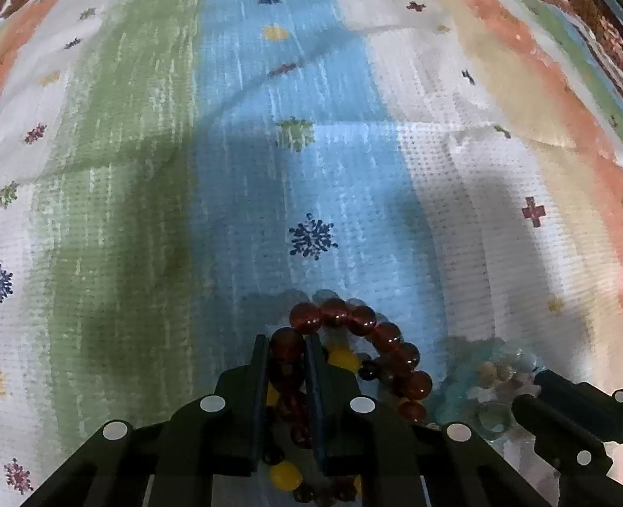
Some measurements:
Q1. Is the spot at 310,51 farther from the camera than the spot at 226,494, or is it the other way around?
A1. spot at 310,51

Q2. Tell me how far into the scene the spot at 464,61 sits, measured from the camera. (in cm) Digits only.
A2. 20.4

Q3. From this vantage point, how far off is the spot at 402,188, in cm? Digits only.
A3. 16.0

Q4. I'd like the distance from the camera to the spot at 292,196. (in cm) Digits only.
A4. 15.3

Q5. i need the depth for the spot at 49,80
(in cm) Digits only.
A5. 16.7

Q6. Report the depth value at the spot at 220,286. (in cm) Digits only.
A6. 13.7

